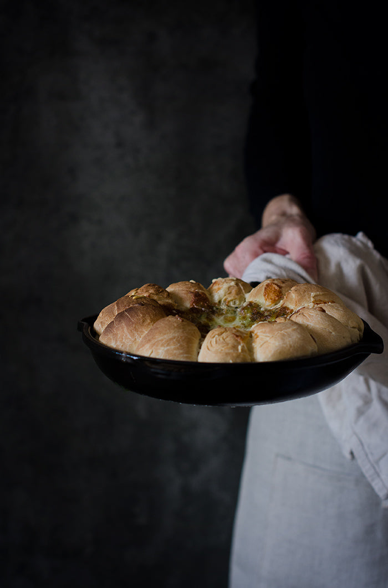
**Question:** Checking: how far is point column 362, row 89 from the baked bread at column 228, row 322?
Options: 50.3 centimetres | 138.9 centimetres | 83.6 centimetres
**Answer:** 50.3 centimetres

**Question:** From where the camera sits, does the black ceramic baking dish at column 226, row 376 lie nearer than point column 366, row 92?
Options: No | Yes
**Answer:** Yes

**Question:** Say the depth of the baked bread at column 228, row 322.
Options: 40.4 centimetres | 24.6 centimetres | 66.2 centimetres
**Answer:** 66.2 centimetres

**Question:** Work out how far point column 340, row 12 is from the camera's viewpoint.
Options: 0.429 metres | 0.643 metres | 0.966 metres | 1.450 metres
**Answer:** 0.966 metres

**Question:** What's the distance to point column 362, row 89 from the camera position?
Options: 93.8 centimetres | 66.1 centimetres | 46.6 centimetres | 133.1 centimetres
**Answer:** 93.8 centimetres

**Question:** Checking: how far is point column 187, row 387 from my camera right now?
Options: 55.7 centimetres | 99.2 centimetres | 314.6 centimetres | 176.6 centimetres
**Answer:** 55.7 centimetres

